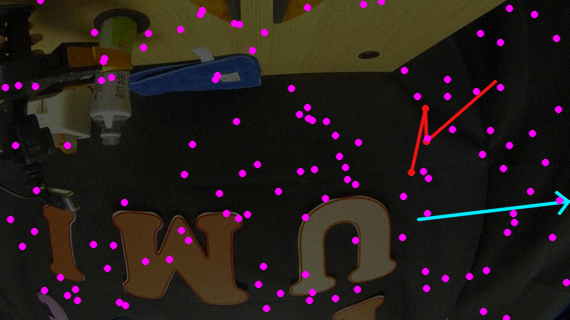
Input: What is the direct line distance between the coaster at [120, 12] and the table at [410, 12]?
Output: 48.5 cm
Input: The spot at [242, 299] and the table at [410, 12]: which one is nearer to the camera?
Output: the table at [410, 12]
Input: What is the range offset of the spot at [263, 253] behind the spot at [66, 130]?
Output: 23.1 cm
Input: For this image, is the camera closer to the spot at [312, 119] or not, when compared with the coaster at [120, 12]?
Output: no
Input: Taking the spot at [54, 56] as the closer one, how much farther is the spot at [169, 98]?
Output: 46.4 cm
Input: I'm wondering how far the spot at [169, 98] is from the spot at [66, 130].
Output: 30.3 cm
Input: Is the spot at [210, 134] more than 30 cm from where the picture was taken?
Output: yes
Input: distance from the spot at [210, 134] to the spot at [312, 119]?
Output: 28.1 cm
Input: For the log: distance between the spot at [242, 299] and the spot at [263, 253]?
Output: 17.9 cm
